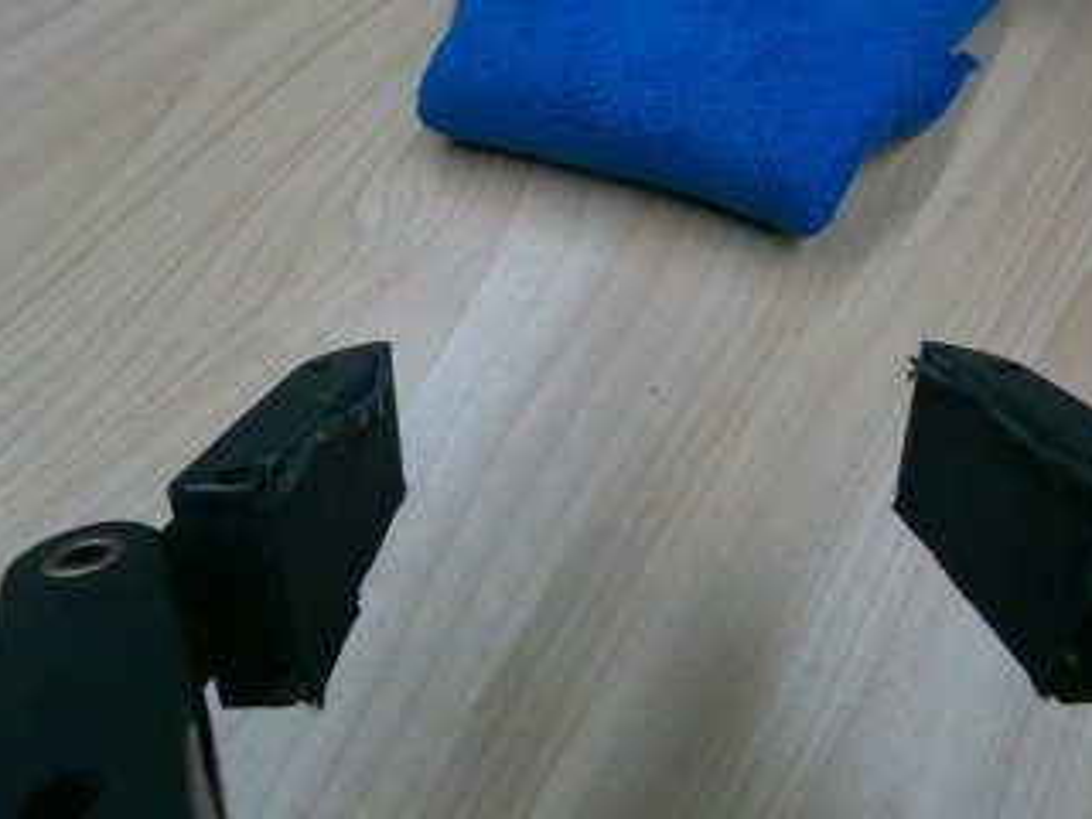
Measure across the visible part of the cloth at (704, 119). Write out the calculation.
Actual span ≈ 13.2 cm
Opposite edges: (421, 119), (936, 119)
Span in pixels = 936 - 421 = 515 px
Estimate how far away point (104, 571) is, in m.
0.064
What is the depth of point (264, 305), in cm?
16.4
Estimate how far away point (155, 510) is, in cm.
14.0
